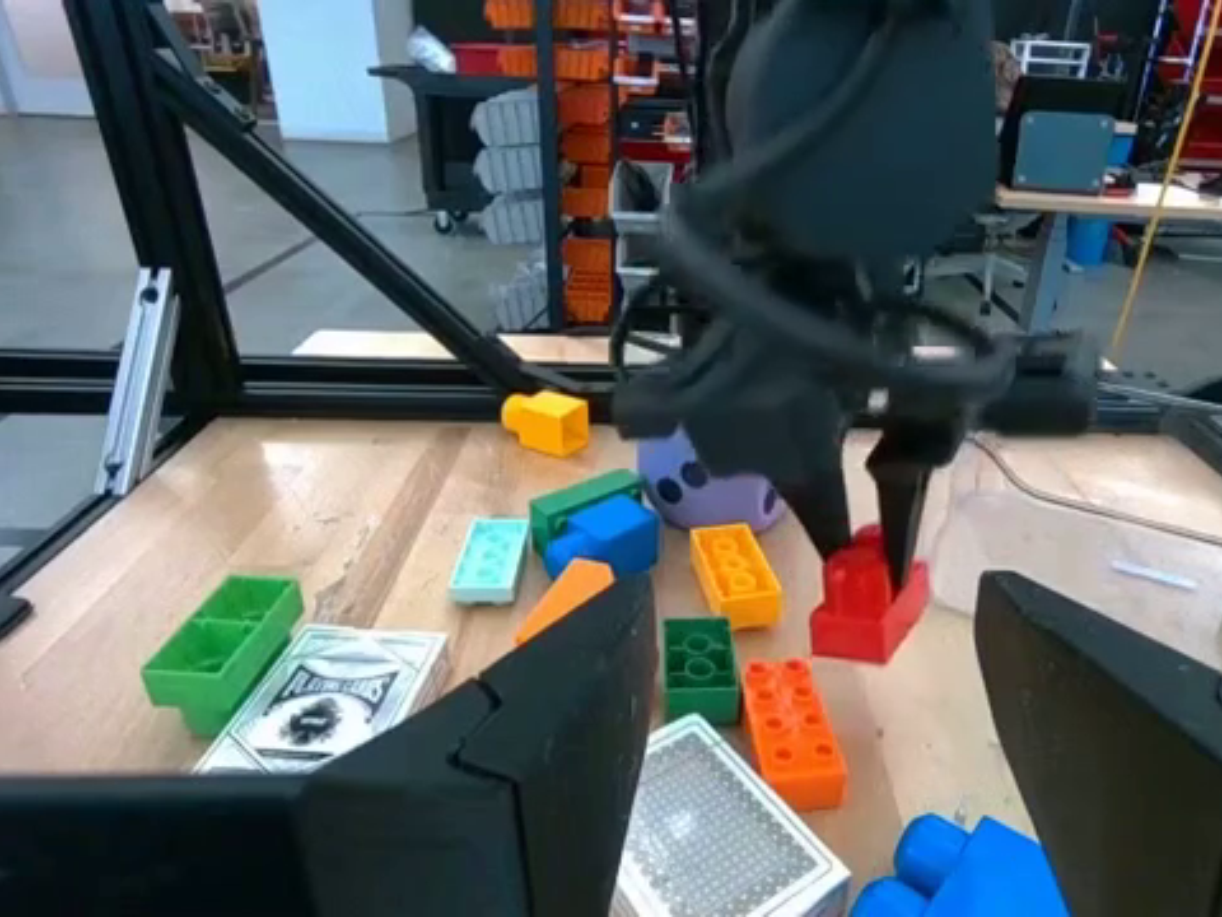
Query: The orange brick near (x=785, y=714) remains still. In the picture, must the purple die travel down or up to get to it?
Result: Down.
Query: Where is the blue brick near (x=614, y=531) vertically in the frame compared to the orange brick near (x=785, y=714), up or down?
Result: Up.
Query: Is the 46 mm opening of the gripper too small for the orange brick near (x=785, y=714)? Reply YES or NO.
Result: NO.
